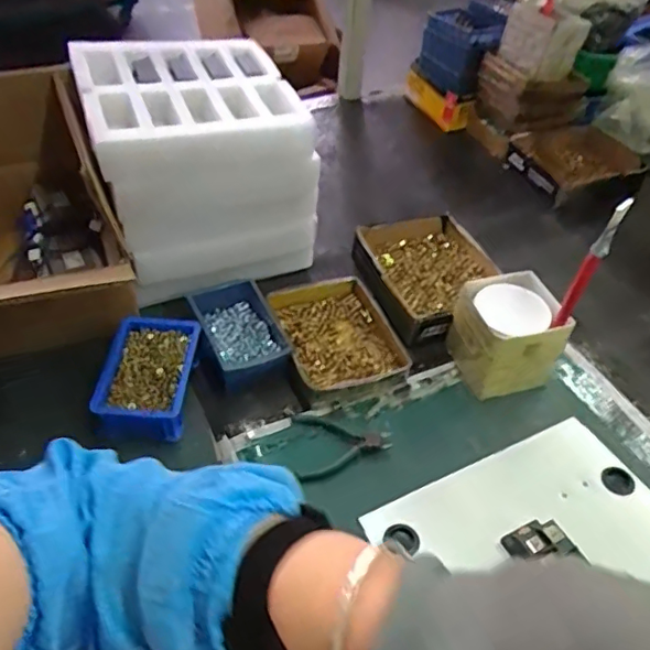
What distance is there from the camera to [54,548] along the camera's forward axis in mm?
291

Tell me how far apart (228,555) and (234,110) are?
0.646 meters

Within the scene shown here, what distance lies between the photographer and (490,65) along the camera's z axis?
1.210 m

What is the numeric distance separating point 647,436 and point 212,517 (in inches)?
25.26

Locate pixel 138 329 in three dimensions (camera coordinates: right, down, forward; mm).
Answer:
(-226, 6, 742)

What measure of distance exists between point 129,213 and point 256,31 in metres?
1.235

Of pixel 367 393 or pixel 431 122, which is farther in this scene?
pixel 431 122

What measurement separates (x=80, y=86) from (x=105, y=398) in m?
0.373

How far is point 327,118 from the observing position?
1.278m

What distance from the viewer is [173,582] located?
0.939 feet

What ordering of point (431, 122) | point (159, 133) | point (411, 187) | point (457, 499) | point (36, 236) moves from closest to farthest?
point (457, 499) < point (159, 133) < point (36, 236) < point (411, 187) < point (431, 122)

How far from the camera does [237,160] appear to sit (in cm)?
72.1

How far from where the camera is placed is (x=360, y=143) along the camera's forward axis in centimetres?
118.5

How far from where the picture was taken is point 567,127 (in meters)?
1.234

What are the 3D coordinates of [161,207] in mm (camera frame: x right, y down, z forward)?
(-195, -140, 730)

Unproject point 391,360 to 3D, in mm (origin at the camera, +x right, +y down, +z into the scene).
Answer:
(85, 46, 783)

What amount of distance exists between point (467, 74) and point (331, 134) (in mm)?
311

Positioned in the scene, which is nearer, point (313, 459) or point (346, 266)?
point (313, 459)

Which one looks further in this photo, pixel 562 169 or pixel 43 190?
pixel 562 169

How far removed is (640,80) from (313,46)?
1.126 m

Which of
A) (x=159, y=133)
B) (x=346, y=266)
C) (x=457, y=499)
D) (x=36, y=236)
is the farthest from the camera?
(x=346, y=266)

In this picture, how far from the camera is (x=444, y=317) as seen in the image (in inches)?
32.04

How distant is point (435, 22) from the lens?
123.7 cm
